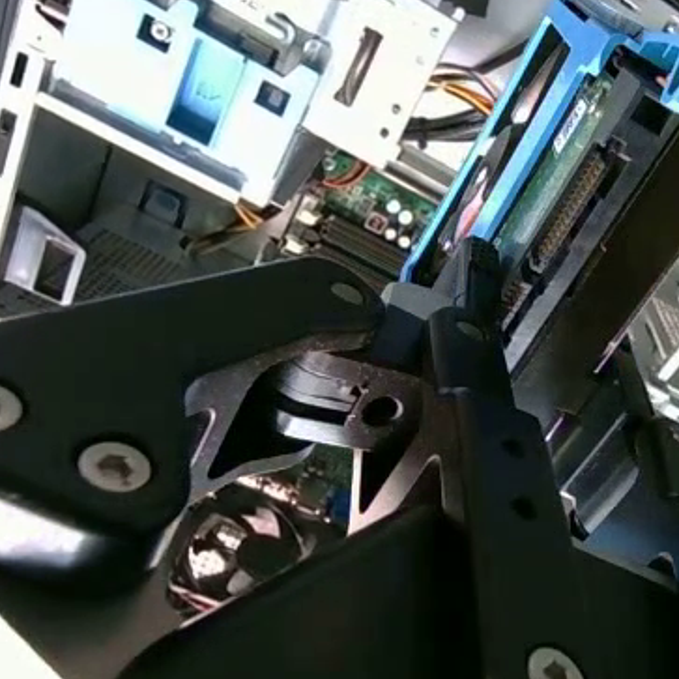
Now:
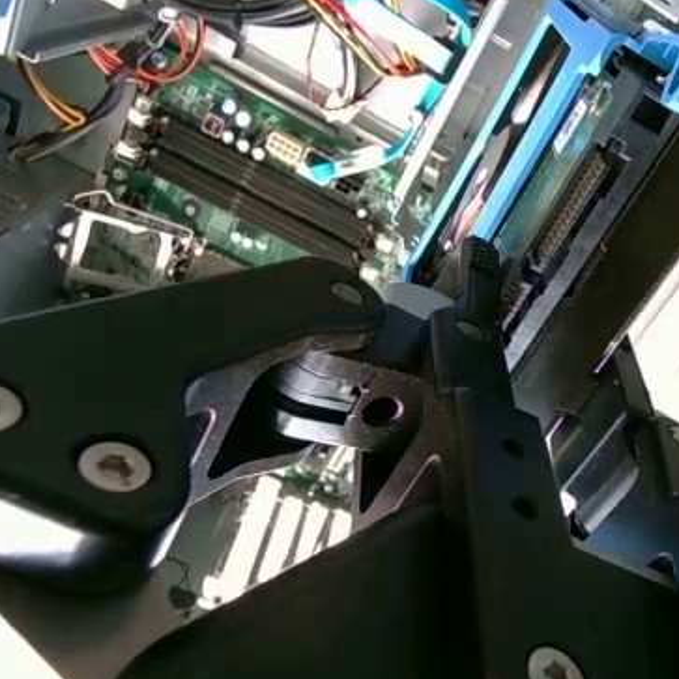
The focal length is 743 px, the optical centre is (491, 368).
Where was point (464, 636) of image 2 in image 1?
on the gripper
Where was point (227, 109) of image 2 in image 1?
[391, 208]
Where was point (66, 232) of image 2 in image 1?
hidden
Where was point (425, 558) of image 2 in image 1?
on the gripper
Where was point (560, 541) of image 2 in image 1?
on the gripper
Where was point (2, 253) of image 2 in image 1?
hidden
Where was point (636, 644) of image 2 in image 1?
on the gripper
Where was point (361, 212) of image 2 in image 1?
hidden
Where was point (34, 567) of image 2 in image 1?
on the gripper
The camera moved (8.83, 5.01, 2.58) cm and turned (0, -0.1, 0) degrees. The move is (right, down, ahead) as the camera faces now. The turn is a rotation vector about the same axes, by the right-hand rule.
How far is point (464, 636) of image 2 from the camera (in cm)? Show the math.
Match in image 1: it moves with the camera, so can't triangulate
Depth: about 6.8 cm
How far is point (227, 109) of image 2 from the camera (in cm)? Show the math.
Match in image 1: (391, 208)
Lens distortion: small
With the camera's turn undone = (391, 208) rotated by (0, 0.1, 0) degrees = (392, 208)
Shift in x = 392 - 227 = 165 px
Pixels from centre = 392 - 491 = -99 px
Depth = (focal length * move right - pixels from centre * move ahead) / shift = (743 * 8.83 - (-99) * 2.58) / 165 = (6560.69 - (-255.42)) / 165 = 6816.11 / 165 = 41.3 cm
